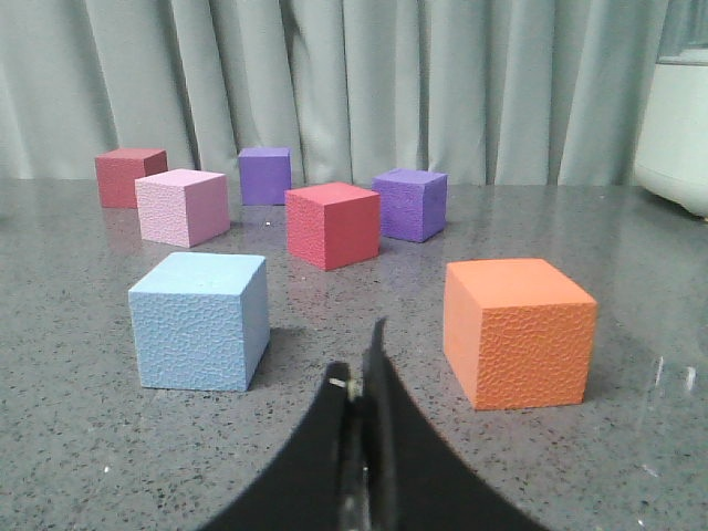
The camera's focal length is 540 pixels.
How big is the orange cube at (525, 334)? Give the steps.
Real size ≈ 8.4 cm
Opposite edges: (444, 334), (594, 334)
Size in the image = 594 - 444 = 150 px
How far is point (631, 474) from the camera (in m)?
0.242
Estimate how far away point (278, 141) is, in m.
0.755
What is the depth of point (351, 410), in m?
0.099
